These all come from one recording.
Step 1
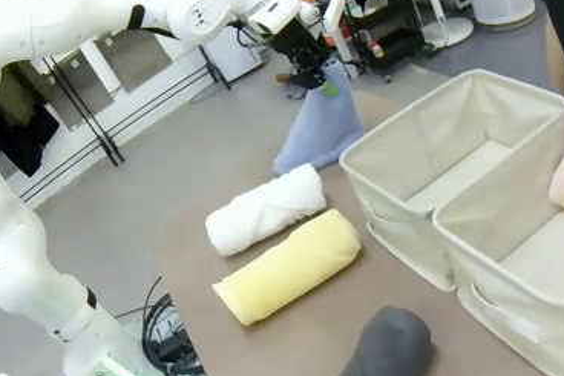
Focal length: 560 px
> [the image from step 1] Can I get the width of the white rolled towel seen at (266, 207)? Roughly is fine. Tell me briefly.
The white rolled towel seen at (266, 207) is approximately 8 cm in width.
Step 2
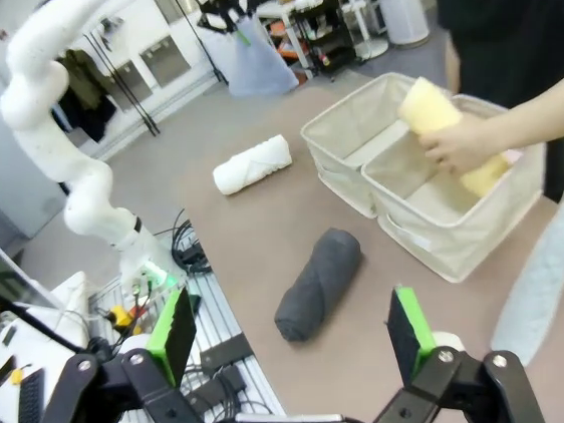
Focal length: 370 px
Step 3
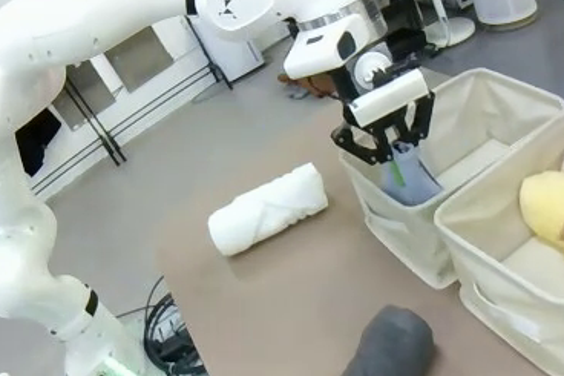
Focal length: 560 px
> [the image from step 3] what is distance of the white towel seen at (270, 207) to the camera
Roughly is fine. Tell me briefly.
From the lens, the white towel seen at (270, 207) is about 93 cm away.
